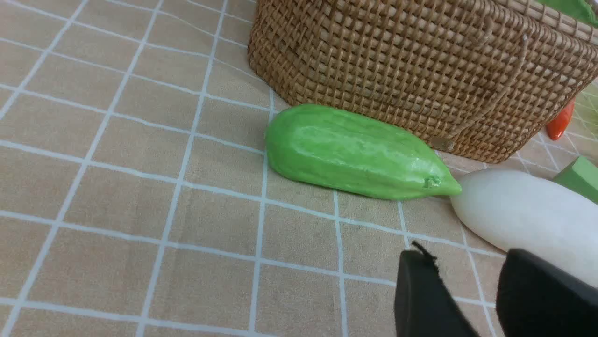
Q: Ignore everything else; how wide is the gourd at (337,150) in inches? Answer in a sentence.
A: The true width of the gourd at (337,150) is 1.8 in.
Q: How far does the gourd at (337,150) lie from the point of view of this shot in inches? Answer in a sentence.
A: Judging by eye, the gourd at (337,150) is 9.5 in from the camera.
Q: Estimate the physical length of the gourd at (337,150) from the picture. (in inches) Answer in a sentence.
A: At full length, the gourd at (337,150) measures close to 4.6 in.
